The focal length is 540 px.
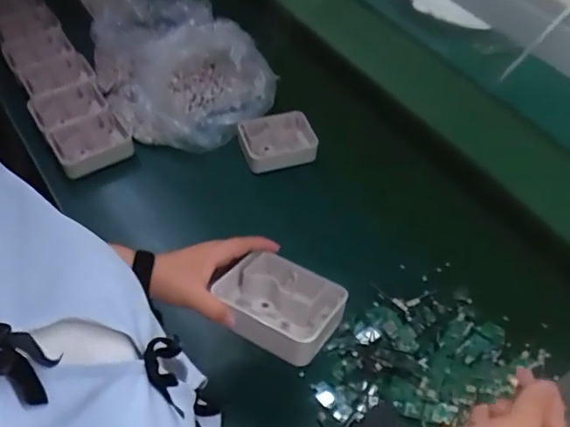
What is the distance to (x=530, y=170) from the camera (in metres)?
1.113

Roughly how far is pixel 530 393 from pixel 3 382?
37.4 cm

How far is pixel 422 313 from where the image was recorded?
0.764 meters

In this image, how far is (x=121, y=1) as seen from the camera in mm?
1174

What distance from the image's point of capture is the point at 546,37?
50.0 centimetres

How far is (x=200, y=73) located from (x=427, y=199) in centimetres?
50.4

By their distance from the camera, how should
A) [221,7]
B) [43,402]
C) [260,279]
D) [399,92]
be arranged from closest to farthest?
[43,402] → [260,279] → [399,92] → [221,7]

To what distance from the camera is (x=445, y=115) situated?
113.4 centimetres

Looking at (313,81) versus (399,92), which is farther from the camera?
(399,92)

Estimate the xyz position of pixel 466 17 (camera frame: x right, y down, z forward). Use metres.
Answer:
(0.394, -0.425, 1.182)

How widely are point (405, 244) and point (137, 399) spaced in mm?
796

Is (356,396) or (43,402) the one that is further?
(356,396)

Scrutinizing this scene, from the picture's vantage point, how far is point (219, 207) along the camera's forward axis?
3.262 feet

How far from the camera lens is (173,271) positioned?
1.909ft

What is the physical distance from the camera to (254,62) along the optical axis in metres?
1.033

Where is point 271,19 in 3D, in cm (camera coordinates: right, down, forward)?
(-3.2, -45.4, 127.6)

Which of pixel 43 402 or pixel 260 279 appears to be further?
pixel 260 279

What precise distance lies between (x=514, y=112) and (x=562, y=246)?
0.991 ft

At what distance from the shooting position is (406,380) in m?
0.689

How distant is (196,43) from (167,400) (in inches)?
32.93

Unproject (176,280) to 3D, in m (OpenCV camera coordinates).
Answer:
(-0.117, 0.072, 0.582)

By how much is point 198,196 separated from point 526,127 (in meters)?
0.643

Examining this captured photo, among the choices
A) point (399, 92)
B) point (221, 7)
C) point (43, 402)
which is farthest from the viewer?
point (221, 7)
